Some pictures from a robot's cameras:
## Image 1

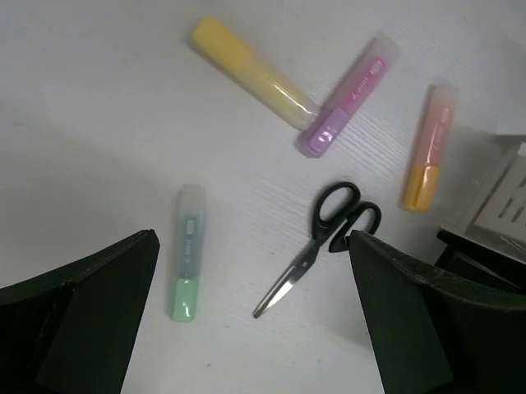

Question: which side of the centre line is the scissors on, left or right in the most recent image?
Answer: Right

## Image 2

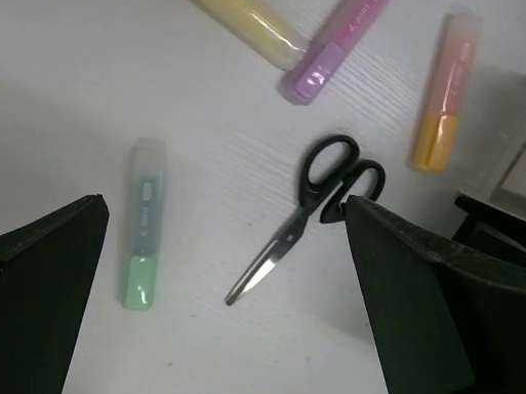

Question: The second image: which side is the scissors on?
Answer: Right

